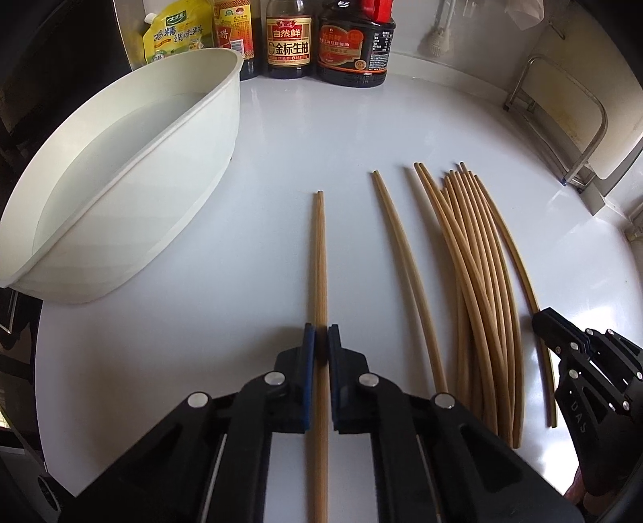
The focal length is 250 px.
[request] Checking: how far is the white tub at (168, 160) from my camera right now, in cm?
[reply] 9.3 centimeters.
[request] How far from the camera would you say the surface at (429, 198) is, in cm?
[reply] The depth is 17.2 centimeters.
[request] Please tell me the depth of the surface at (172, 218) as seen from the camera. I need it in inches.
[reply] That's 4.8 inches.
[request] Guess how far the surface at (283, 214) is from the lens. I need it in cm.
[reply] It's roughly 16.1 centimeters from the lens.
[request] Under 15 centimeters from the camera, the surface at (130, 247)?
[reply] Yes.
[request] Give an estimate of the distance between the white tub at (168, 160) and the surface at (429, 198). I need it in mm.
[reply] Roughly 175 millimeters in a straight line.
